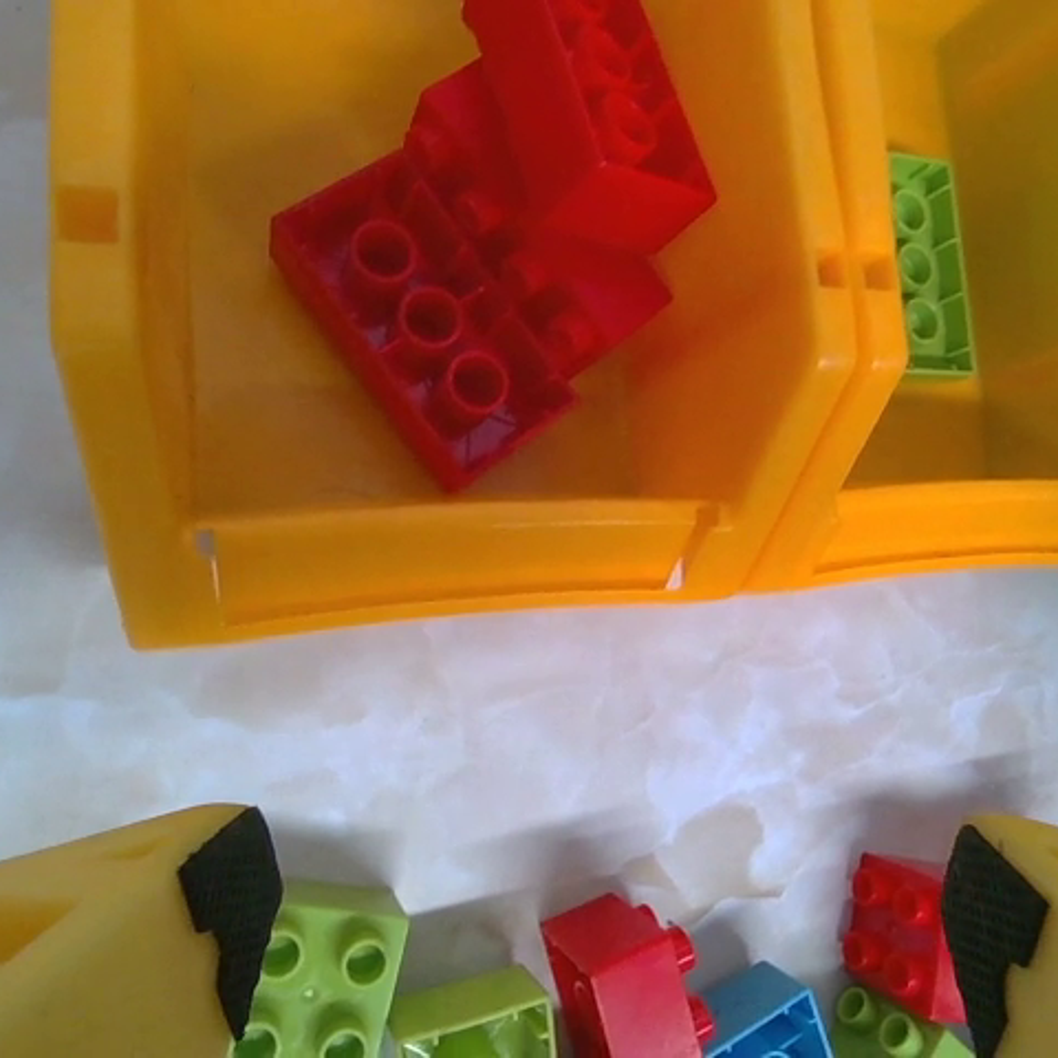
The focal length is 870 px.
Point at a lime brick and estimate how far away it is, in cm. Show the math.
Location: (924, 252)
Opposite edges: (920, 154), (943, 376)
Size in the image = √((943 - 920)² + (376 - 154)²) = 223 px
True size ≈ 6.3 cm
Depth = focal length · true size / size in the image = 870 · 6.3 / 223 = 24.6 cm
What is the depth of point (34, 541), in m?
0.169
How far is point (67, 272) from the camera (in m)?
0.106
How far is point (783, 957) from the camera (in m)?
0.223
